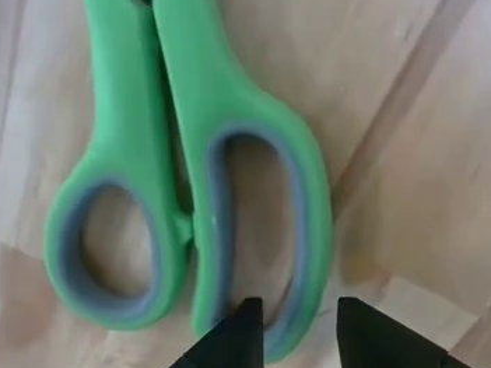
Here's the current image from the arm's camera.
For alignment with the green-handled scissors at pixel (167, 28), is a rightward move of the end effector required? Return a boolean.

False

